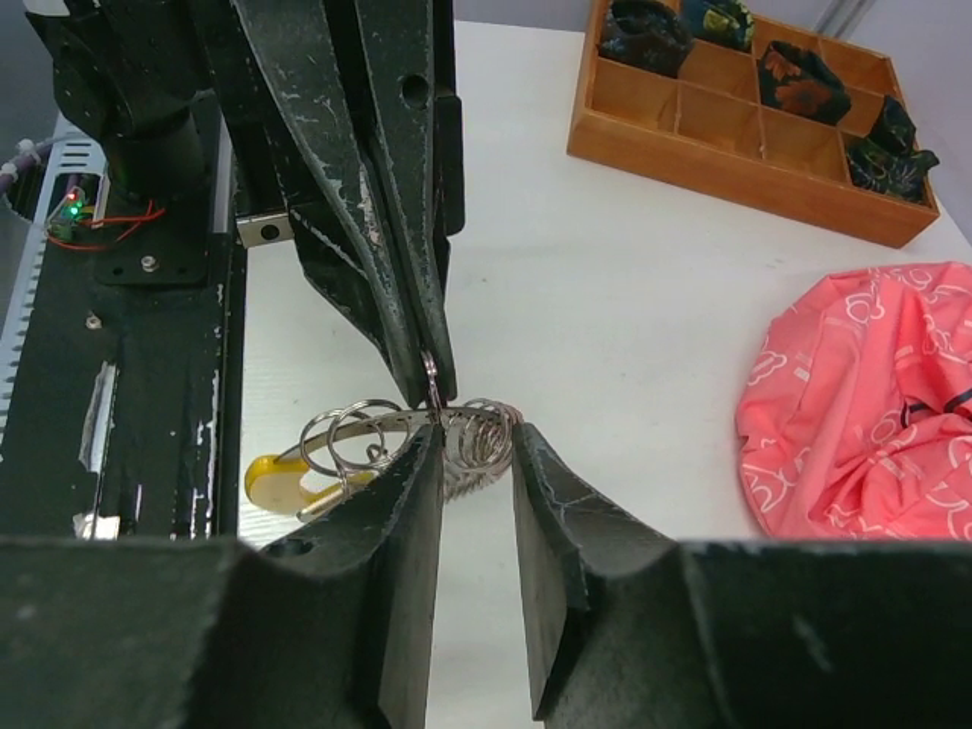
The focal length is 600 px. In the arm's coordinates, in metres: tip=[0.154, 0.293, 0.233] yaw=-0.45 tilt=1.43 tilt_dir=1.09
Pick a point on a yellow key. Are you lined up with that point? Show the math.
Yellow key: at (277, 480)
Where the gripper would land, going straight down: (465, 460)
Gap right in the image ≈ -0.052 m
Gap up in the image ≈ -0.002 m
Image right, in the arm's axes = (cos(yaw), sin(yaw)) = (cos(-0.45), sin(-0.45)) = (0.900, -0.435)
Image up, in the arm's axes = (-sin(yaw), cos(yaw)) = (0.435, 0.900)
Move = gap right × image right + gap up × image up = -0.052 × (0.900, -0.435) + (-0.002) × (0.435, 0.900) = (-0.048, 0.021) m
Goal = tip + move = (0.154, 0.293) + (-0.048, 0.021) = (0.106, 0.314) m
Distance to move = √((-0.048)² + 0.021²) = 0.052 m
Lined up (within 0.02 m)? 0.052 ≥ 0.02, so no
